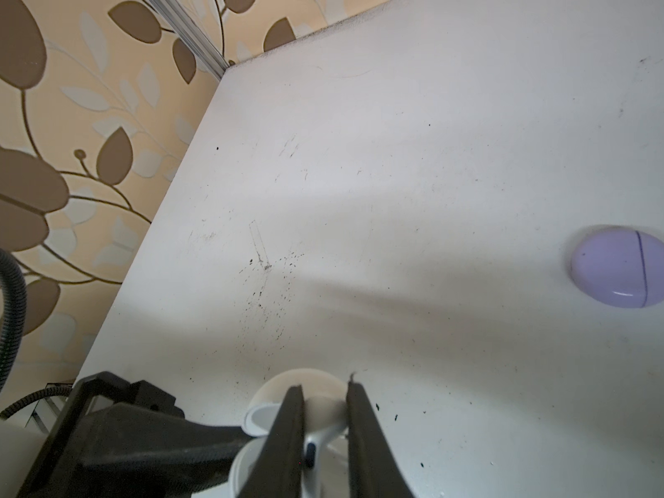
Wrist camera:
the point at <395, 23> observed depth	17 in.
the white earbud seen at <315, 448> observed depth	4 in.
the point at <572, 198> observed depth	9 in.
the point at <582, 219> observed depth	9 in.
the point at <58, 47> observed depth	18 in.
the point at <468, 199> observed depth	10 in.
